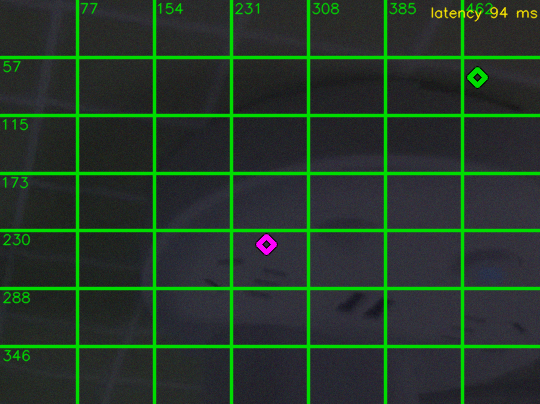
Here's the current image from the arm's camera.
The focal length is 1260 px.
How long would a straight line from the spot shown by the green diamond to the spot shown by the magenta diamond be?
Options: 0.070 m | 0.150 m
0.070 m
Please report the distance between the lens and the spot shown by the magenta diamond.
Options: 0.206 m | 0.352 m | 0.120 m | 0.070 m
0.352 m
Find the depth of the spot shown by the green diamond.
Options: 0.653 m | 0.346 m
0.346 m
